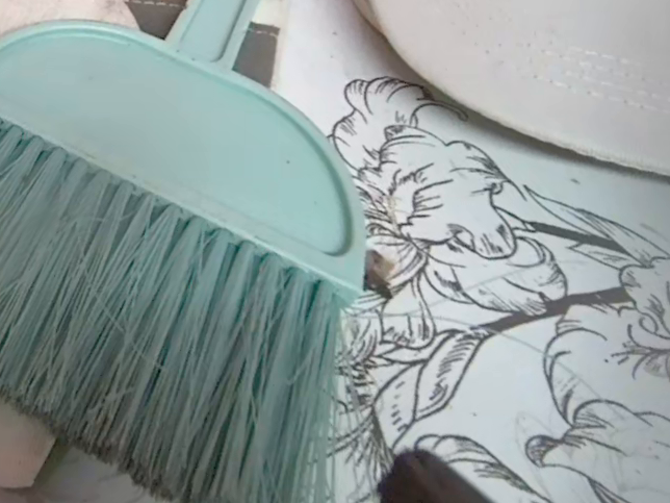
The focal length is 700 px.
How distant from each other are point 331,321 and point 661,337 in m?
0.094

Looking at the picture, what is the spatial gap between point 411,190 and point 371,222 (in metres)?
0.018

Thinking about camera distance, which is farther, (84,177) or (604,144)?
(604,144)

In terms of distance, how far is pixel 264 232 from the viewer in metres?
0.193

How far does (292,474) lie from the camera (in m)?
0.167

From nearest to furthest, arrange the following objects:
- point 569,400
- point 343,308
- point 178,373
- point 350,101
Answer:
point 178,373 < point 343,308 < point 569,400 < point 350,101

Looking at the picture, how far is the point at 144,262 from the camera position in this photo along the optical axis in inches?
6.93

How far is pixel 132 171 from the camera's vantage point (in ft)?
0.614

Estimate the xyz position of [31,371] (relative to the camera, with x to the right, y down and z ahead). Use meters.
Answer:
(-0.064, 0.027, 0.150)

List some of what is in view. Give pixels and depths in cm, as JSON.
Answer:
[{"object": "floral table", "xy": [595, 454], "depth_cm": 21.7}, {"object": "teal brush", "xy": [137, 173], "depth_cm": 18.7}]

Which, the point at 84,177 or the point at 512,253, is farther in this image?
the point at 512,253

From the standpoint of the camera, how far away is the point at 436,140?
25.2 cm

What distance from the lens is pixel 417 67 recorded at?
238mm

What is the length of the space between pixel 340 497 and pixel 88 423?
2.47 inches

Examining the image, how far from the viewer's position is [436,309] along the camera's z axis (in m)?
0.221

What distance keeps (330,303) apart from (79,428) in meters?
0.070

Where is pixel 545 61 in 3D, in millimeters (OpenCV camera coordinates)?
(60, -55, 247)

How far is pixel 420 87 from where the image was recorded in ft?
0.857
